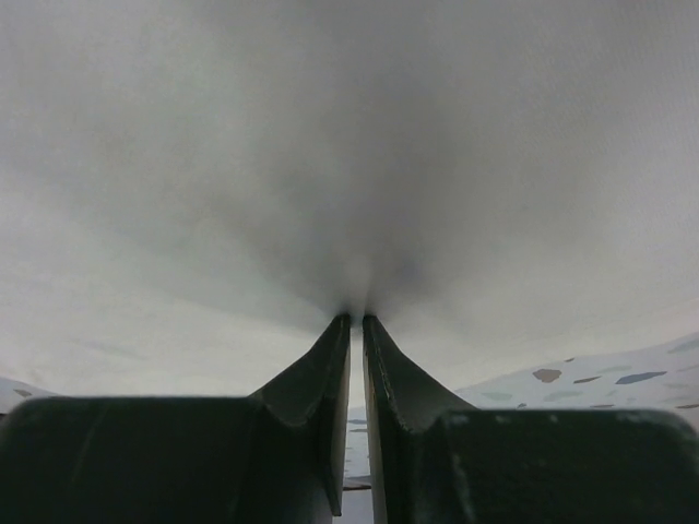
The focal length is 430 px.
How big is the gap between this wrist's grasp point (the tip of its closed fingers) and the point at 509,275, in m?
0.05

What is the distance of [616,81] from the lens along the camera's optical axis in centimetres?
7.1

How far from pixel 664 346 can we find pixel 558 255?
0.09 meters

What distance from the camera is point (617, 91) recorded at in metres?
0.07

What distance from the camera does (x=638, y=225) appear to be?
103 mm

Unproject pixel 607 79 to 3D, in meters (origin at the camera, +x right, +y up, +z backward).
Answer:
(0.041, 0.031, -0.070)

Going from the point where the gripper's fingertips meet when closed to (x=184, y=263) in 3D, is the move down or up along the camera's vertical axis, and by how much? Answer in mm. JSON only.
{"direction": "up", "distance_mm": 19}

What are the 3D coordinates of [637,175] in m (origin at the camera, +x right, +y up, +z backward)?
(0.059, 0.020, -0.089)

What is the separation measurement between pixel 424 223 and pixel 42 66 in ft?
0.26

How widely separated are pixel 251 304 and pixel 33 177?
0.07 m

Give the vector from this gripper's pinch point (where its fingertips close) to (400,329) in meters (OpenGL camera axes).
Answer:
(0.016, -0.004, -0.004)

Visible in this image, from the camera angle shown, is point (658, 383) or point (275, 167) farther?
point (658, 383)

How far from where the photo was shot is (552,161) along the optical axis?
87 millimetres

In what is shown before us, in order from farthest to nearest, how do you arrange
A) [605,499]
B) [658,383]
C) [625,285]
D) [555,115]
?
[658,383] > [625,285] > [555,115] > [605,499]

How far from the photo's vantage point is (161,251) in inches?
4.46

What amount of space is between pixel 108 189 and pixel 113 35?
0.123ft

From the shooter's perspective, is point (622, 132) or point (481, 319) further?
point (481, 319)

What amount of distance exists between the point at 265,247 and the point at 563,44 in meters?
0.08

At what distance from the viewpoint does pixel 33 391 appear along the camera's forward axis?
225 mm

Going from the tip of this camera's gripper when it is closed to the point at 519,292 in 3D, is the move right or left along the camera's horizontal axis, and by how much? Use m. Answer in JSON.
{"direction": "right", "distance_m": 0.050}

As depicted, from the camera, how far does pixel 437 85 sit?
0.240 feet

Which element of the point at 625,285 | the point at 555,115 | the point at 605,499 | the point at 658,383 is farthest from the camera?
the point at 658,383

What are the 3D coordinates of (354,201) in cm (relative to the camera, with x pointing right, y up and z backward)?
(-0.1, 1.5, -9.7)

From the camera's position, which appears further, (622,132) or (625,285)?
(625,285)

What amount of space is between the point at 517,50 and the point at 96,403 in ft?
0.24

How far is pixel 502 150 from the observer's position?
0.279 feet

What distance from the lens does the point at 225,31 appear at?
0.214 feet
